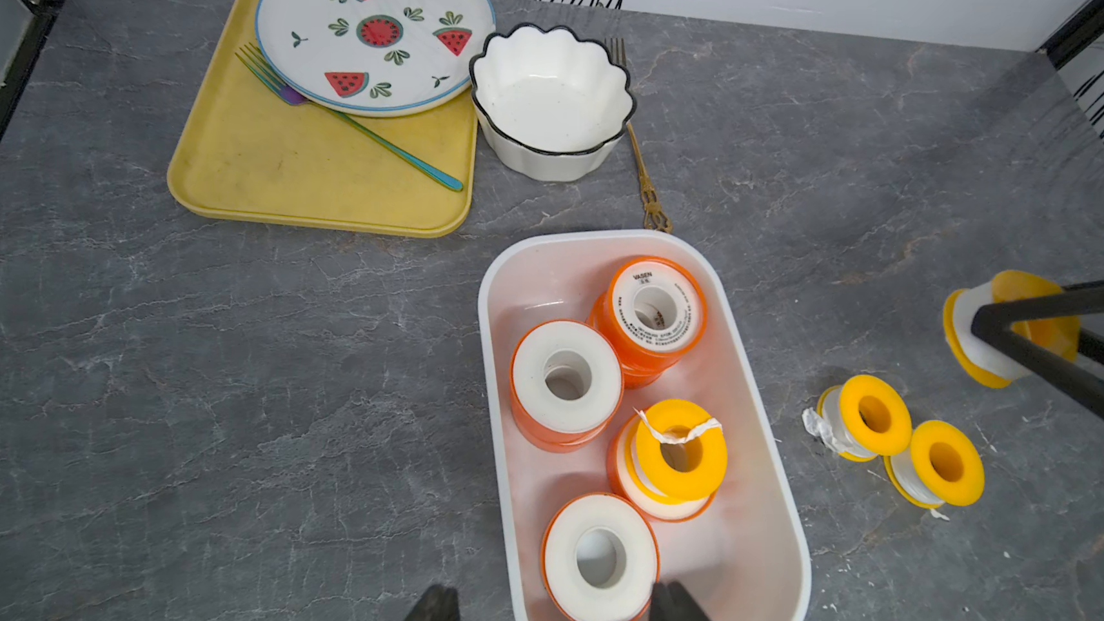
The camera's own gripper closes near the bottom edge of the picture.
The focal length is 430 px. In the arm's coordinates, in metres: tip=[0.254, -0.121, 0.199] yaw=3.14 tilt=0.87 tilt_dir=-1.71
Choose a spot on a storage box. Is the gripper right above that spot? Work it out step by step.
Storage box: at (736, 554)
Going straight down, the gripper lands at: (511, 571)
Offset right in the picture ≈ 0.150 m
Offset up in the picture ≈ 0.004 m
Picture right, in the arm's axes = (cos(yaw), sin(yaw)) = (cos(3.14), sin(3.14)) = (-1.000, 0.002)
Picture up, in the arm's axes = (-sin(yaw), cos(yaw)) = (-0.002, -1.000)
Move = offset right × picture right + offset up × picture up = 0.150 × (-1.000, 0.002) + 0.004 × (-0.002, -1.000) = (-0.150, -0.004) m
Goal = tip + move = (0.254, -0.121) + (-0.150, -0.004) = (0.104, -0.125) m
Length of the move = √((-0.150)² + (-0.004)²) = 0.150 m
Lined up (within 0.02 m)? 0.150 ≥ 0.02, so no
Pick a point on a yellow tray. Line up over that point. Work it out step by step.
Yellow tray: at (314, 166)
Going straight down, the gripper lands at: (511, 571)
Offset right in the picture ≈ -0.165 m
Offset up in the picture ≈ 0.279 m
Picture right, in the arm's axes = (cos(yaw), sin(yaw)) = (cos(3.14), sin(3.14)) = (-1.000, 0.002)
Picture up, in the arm's axes = (-sin(yaw), cos(yaw)) = (-0.002, -1.000)
Move = offset right × picture right + offset up × picture up = -0.165 × (-1.000, 0.002) + 0.279 × (-0.002, -1.000) = (0.164, -0.279) m
Goal = tip + move = (0.254, -0.121) + (0.164, -0.279) = (0.418, -0.400) m
Length of the move = √(0.164² + (-0.279)²) = 0.324 m
Lined up before moving (within 0.02 m)? 0.324 ≥ 0.02, so no
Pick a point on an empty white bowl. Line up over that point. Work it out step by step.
Empty white bowl: at (547, 99)
Going straight down, the gripper lands at: (511, 571)
Offset right in the picture ≈ 0.025 m
Offset up in the picture ≈ 0.372 m
Picture right, in the arm's axes = (cos(yaw), sin(yaw)) = (cos(3.14), sin(3.14)) = (-1.000, 0.002)
Picture up, in the arm's axes = (-sin(yaw), cos(yaw)) = (-0.002, -1.000)
Move = offset right × picture right + offset up × picture up = 0.025 × (-1.000, 0.002) + 0.372 × (-0.002, -1.000) = (-0.026, -0.372) m
Goal = tip + move = (0.254, -0.121) + (-0.026, -0.372) = (0.228, -0.493) m
Length of the move = √((-0.026)² + (-0.372)²) = 0.373 m
Lined up before moving (within 0.02 m)? 0.373 ≥ 0.02, so no
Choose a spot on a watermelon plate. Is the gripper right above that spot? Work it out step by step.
Watermelon plate: at (421, 59)
Going straight down, the gripper lands at: (511, 571)
Offset right in the picture ≈ -0.092 m
Offset up in the picture ≈ 0.396 m
Picture right, in the arm's axes = (cos(yaw), sin(yaw)) = (cos(3.14), sin(3.14)) = (-1.000, 0.002)
Picture up, in the arm's axes = (-sin(yaw), cos(yaw)) = (-0.002, -1.000)
Move = offset right × picture right + offset up × picture up = -0.092 × (-1.000, 0.002) + 0.396 × (-0.002, -1.000) = (0.091, -0.396) m
Goal = tip + move = (0.254, -0.121) + (0.091, -0.396) = (0.345, -0.517) m
Length of the move = √(0.091² + (-0.396)²) = 0.406 m
Lined up (within 0.02 m)? 0.406 ≥ 0.02, so no
